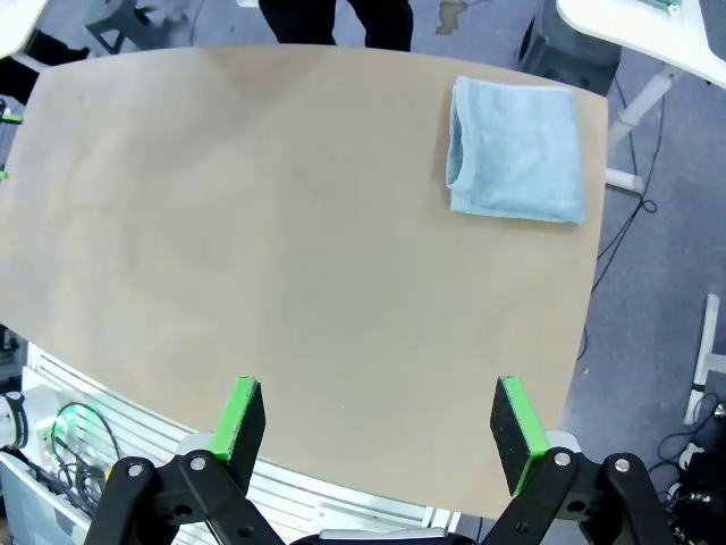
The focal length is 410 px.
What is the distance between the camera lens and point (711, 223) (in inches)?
47.03

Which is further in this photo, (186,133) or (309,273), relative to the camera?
(186,133)

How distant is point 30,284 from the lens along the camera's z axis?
2.063 feet

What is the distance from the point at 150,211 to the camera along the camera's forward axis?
22.86 inches

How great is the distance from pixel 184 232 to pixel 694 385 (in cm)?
168.5

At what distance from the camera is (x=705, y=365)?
3.756ft

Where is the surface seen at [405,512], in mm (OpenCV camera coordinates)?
(69, 387, 615)

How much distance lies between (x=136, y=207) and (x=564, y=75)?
1.191m

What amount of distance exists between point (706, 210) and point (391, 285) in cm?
151.0

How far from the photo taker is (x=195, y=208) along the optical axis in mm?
566

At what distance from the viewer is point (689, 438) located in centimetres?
115.6

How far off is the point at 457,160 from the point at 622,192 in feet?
3.826

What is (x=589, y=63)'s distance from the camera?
935mm

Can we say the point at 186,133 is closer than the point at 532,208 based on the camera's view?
No

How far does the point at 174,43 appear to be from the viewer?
166.8 cm

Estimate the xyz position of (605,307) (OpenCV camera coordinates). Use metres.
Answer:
(0.841, 0.089, 1.271)

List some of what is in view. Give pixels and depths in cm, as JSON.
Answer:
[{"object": "folded towel", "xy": [516, 147], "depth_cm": 47.3}]

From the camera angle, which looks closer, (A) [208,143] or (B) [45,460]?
(A) [208,143]
